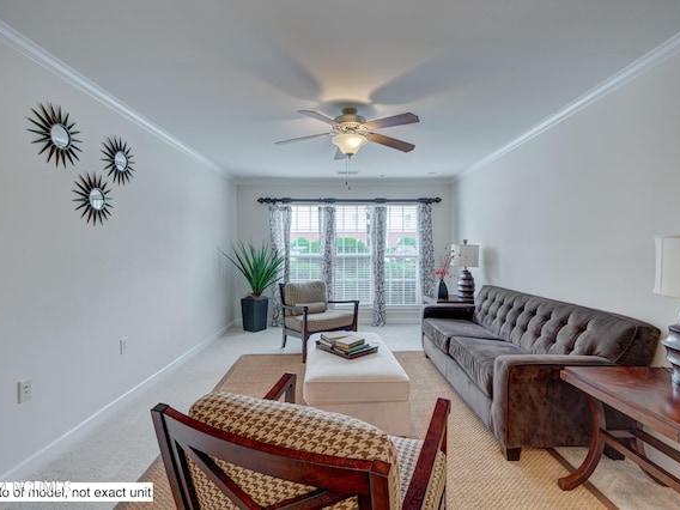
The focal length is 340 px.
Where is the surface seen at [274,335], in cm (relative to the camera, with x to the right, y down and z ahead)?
(-95, 119, 508)

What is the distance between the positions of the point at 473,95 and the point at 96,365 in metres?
3.44

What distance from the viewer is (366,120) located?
119 inches

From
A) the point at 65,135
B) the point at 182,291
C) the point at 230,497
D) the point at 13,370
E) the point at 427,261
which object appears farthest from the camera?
the point at 427,261

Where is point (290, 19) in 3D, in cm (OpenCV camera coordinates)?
(-25, -120, 176)

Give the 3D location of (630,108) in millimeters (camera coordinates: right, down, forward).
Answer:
(1919, -968, 2227)

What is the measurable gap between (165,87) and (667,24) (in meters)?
3.06

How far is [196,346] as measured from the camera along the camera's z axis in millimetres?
4261

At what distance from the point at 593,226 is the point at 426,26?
75.2 inches

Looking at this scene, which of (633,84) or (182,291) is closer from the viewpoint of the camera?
(633,84)

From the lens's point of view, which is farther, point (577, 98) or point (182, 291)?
point (182, 291)

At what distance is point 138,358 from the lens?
121 inches

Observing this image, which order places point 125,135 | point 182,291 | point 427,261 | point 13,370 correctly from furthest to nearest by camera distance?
point 427,261 → point 182,291 → point 125,135 → point 13,370

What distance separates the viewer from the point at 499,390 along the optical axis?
2095 millimetres

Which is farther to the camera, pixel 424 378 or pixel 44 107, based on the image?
pixel 424 378

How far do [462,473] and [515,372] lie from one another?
2.15 ft

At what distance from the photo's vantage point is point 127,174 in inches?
117

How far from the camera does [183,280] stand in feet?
13.0

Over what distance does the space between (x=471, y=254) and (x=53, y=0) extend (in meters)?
4.23

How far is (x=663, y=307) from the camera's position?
6.49 feet

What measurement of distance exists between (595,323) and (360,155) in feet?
9.76

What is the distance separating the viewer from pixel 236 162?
182 inches

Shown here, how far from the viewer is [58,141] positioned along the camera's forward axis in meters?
2.24
